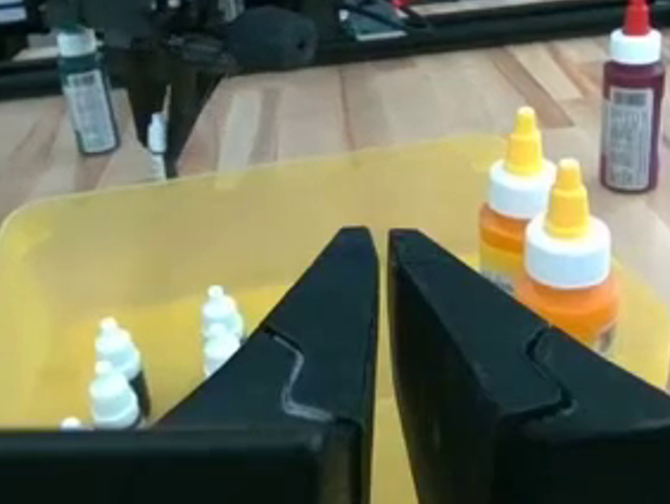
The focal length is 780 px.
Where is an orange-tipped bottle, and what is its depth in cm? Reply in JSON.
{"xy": [569, 288], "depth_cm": 24.5}
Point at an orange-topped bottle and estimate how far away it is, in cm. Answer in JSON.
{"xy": [521, 179], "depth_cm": 29.1}
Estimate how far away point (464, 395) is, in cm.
7.0
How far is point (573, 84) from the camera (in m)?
0.642
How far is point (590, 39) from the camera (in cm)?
75.2
